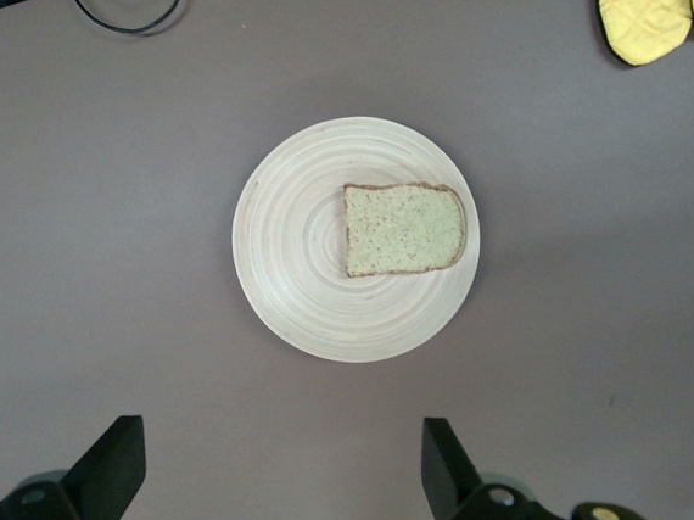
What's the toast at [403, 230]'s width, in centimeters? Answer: 14.3 cm
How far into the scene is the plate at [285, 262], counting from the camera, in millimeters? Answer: 601 mm
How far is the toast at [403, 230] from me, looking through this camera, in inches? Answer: 22.4 in
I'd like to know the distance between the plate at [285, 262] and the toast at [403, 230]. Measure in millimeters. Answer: 152 mm
